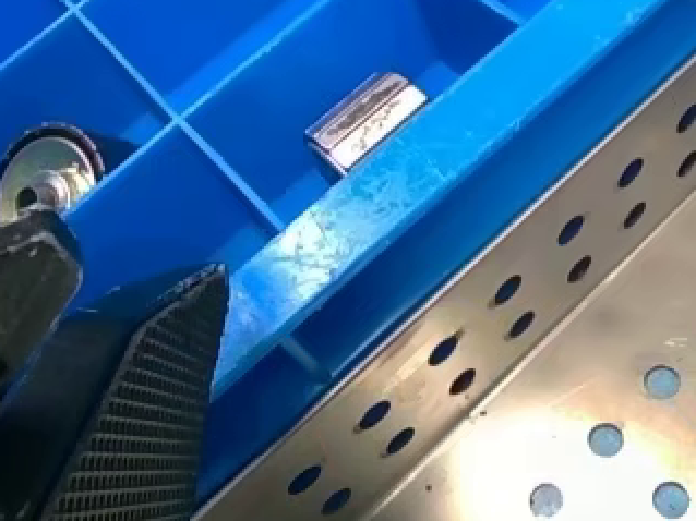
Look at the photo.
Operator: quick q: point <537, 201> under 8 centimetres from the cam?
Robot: no
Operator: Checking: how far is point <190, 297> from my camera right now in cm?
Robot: 8.6 centimetres
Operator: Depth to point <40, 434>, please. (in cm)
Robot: 6.7 centimetres
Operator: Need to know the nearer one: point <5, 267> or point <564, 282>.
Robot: point <5, 267>
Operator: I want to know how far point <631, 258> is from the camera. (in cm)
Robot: 18.3 centimetres
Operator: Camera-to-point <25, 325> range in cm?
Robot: 6.9 centimetres
